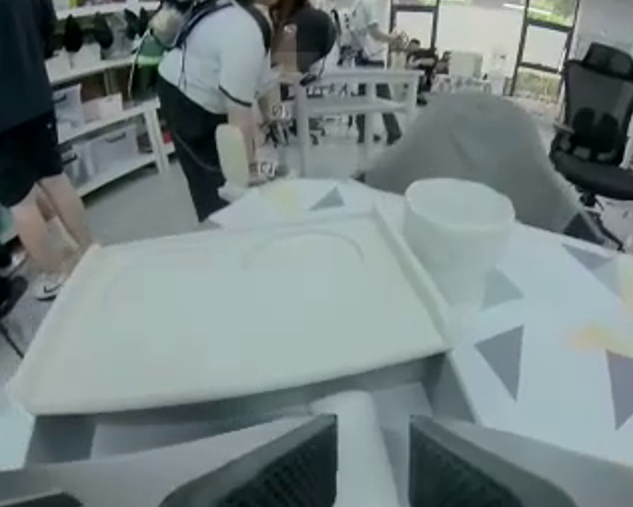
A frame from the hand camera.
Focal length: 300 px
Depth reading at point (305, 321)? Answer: about 17.5 centimetres
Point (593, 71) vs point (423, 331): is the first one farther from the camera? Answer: yep
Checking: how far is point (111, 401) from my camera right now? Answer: about 14.1 centimetres
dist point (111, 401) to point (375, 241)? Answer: about 20.1 centimetres
